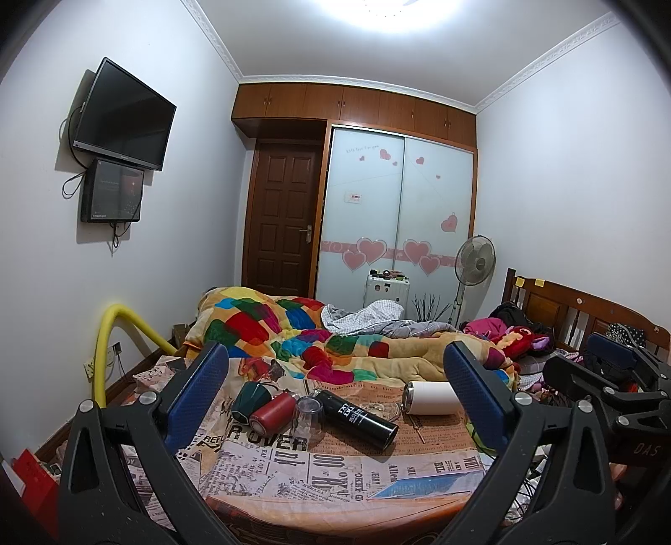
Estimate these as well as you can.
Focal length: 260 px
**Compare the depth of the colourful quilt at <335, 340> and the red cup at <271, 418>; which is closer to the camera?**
The red cup

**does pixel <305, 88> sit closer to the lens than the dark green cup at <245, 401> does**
No

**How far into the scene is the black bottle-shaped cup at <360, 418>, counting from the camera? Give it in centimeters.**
Approximately 45.7 cm

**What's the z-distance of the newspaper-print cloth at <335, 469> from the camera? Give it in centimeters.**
Approximately 37.8 cm

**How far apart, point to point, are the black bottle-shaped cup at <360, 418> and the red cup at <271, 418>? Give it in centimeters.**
Approximately 17.8 cm

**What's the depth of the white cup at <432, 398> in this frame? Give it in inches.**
Approximately 20.3 in

